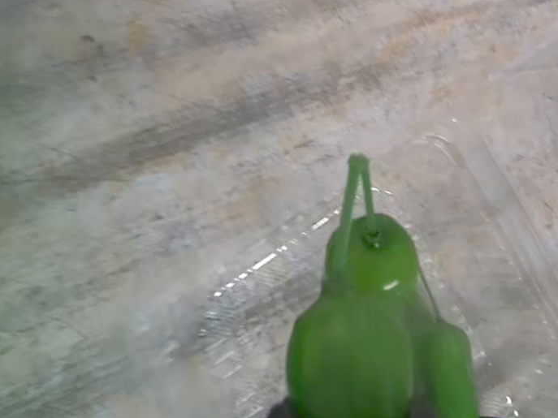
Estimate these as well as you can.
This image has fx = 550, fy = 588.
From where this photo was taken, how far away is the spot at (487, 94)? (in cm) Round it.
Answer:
25
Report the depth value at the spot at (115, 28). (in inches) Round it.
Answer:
9
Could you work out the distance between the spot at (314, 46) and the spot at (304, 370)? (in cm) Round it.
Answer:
17
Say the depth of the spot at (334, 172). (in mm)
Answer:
237
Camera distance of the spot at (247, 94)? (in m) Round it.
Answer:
0.23
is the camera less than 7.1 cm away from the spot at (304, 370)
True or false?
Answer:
false
